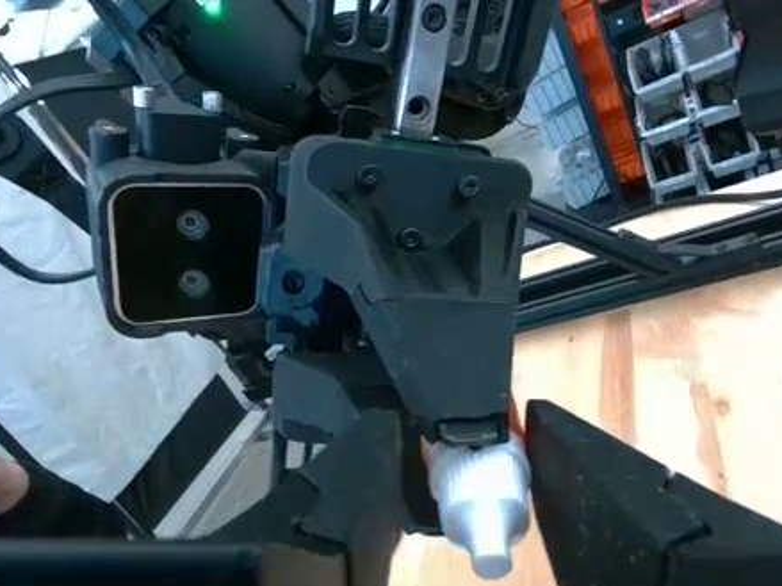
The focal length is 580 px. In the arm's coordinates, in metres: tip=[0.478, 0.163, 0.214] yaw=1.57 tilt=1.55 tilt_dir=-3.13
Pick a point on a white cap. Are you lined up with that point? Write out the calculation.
White cap: at (476, 499)
Where the gripper would land if lowered vertically: (463, 420)
Gap right in the image ≈ -0.001 m
Gap up in the image ≈ -0.019 m
Image right, in the arm's axes = (cos(yaw), sin(yaw)) = (cos(1.57), sin(1.57)) = (0.001, 1.000)
Image up, in the arm's axes = (-sin(yaw), cos(yaw)) = (-1.000, 0.001)
Move = gap right * image right + gap up * image up = -0.001 * (0.001, 1.000) + (-0.019) * (-1.000, 0.001) = (0.019, -0.001) m
Goal = tip + move = (0.478, 0.163) + (0.019, -0.001) = (0.497, 0.162) m
Length of the move = sqrt(0.019^2 + (-0.001)^2) = 0.019 m
Lined up (within 0.02 m)? 0.019 < 0.02, so yes
